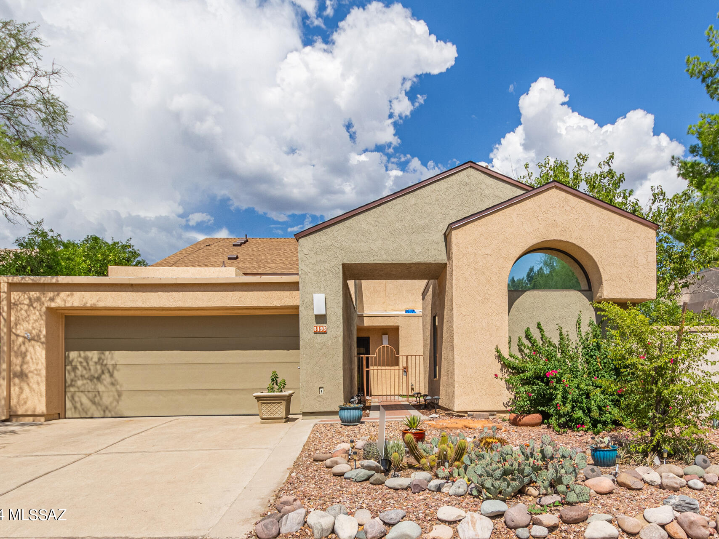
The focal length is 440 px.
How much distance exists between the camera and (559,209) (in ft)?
32.5

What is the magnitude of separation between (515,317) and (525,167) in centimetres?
1391

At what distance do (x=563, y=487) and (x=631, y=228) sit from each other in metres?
7.29

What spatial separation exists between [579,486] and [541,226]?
645 centimetres

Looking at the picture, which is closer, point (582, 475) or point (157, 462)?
point (582, 475)

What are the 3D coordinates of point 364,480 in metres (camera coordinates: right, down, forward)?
(0.06, 2.61, 5.47)

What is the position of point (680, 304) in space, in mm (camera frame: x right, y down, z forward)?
(16579, 1814, 22610)

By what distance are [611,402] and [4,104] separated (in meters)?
16.0

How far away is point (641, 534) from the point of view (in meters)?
4.11

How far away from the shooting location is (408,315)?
18.3 meters

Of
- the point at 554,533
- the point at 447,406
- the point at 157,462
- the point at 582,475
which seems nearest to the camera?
the point at 554,533

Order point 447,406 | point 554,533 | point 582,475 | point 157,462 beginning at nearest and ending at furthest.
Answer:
point 554,533
point 582,475
point 157,462
point 447,406

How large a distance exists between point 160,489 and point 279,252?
1838 centimetres

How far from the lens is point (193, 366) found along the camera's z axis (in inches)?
445

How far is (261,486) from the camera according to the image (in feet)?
18.1

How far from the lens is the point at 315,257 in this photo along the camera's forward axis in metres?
10.5

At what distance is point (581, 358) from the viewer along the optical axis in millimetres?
9346

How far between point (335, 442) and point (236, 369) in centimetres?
467

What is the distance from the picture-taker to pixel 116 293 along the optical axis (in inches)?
429

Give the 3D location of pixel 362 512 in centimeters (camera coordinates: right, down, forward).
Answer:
(3, 250, 454)

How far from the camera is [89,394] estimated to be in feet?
37.0

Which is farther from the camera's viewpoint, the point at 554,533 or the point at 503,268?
the point at 503,268

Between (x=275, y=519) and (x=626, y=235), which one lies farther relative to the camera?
(x=626, y=235)
